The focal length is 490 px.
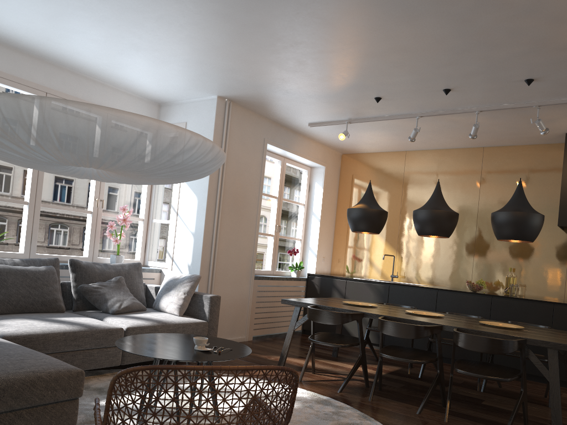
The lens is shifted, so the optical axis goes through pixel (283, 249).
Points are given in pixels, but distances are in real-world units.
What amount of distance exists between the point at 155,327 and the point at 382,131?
378cm

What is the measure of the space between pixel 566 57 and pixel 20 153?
3.77 meters

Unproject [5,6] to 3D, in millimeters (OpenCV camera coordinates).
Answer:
(-2116, -1852, 3731)

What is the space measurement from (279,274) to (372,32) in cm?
397

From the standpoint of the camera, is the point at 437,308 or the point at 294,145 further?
the point at 294,145

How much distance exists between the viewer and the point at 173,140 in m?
2.26

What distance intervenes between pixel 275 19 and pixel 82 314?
2.94 metres

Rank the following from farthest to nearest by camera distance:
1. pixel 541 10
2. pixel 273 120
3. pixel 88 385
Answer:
1. pixel 273 120
2. pixel 88 385
3. pixel 541 10

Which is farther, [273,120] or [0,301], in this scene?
[273,120]

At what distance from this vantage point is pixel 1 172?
47656 millimetres

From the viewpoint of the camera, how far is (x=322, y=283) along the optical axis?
6.94 m

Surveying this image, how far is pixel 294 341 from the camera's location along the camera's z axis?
644cm

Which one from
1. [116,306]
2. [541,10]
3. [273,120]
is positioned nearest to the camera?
[541,10]

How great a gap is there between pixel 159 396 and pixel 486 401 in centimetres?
359

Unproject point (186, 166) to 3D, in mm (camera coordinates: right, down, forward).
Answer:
(-497, -425, 2521)

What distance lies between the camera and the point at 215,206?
5.50 metres

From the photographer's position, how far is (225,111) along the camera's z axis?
551 centimetres

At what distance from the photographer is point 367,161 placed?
7.44 metres

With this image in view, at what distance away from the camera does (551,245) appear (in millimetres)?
5933

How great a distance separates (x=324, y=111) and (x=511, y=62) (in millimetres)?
2195

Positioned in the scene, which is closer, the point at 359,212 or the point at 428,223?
the point at 428,223

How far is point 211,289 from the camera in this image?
551 centimetres

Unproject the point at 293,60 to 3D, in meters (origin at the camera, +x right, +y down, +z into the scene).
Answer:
(0.09, -1.63, 4.22)
